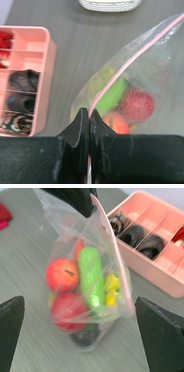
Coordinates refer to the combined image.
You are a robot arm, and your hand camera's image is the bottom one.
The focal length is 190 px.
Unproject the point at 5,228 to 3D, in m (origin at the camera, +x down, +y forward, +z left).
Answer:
(-0.163, 0.590, 0.273)

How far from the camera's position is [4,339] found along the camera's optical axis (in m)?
0.110

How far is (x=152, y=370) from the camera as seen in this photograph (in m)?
0.116

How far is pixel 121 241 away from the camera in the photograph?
52.9cm

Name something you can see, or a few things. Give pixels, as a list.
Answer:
- food (72, 288)

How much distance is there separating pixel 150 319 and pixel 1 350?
0.294 ft

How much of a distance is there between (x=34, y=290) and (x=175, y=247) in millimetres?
406

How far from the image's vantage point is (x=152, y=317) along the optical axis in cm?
11.7

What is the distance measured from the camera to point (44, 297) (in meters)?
0.490

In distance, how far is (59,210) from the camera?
0.819ft

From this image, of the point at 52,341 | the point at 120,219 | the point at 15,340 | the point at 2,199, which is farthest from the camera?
the point at 2,199

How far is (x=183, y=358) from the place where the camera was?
8.2 centimetres

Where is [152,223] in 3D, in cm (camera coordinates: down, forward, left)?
(-19.4, 66.0, -20.5)

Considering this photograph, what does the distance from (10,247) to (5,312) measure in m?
0.498

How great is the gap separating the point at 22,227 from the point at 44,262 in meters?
0.156

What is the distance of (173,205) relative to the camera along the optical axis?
633 millimetres

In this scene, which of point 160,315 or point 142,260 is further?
point 142,260

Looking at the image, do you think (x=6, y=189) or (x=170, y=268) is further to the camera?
(x=6, y=189)
